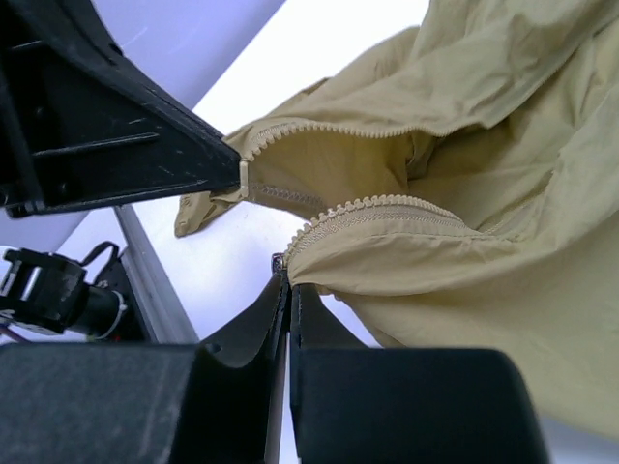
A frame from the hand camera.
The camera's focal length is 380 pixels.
Prompt: Estimate how far from the lens the spot at pixel column 488, row 108 is.
1: 11.3 in 2: 7.7 in
Response: 1

Prompt: Estimate how far from the lens the spot at pixel column 533, row 182 is.
1: 10.9 in 2: 21.3 in
Response: 1

Prompt: Estimate how far from the lens the spot at pixel column 134, row 183 is.
1: 1.4 in 2: 0.7 in 3: 2.9 in 4: 6.1 in
Response: 4

Prompt: Estimate how far from the lens the spot at pixel column 204, row 75 is.
1: 15.2 in 2: 28.2 in 3: 8.2 in 4: 52.4 in
Response: 2

Prompt: Estimate how far from the lens the spot at pixel column 522, row 187 is.
1: 19.2 in 2: 11.0 in 3: 33.6 in
Response: 2

Prompt: Estimate how far from the lens the spot at pixel column 176, row 434 is.
1: 1.2 in 2: 0.8 in 3: 0.6 in 4: 0.4 in
Response: 1

